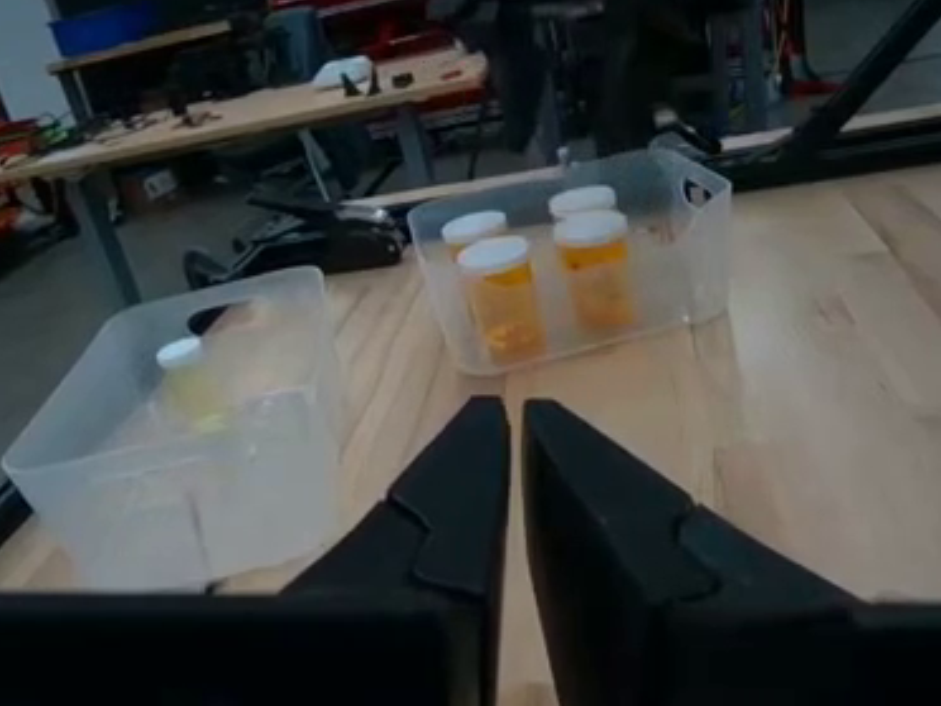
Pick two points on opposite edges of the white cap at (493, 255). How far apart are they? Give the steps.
True span ≈ 4.4 cm
Opposite edges: (458, 263), (527, 249)
Apparent span = √((527 − 458)² + (263 − 249)²) = 70 px
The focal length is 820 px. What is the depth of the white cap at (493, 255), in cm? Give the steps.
Distance from the camera = focal length × true span ÷ apparent span = 820 × 4.4 ÷ 70 = 51.5 cm
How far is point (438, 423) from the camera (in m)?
0.48
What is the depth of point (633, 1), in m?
0.42
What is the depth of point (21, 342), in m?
3.39
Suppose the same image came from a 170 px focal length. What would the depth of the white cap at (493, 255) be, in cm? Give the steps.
Distance from the camera = focal length × true span ÷ apparent span = 170 × 4.4 ÷ 70 = 10.7 cm
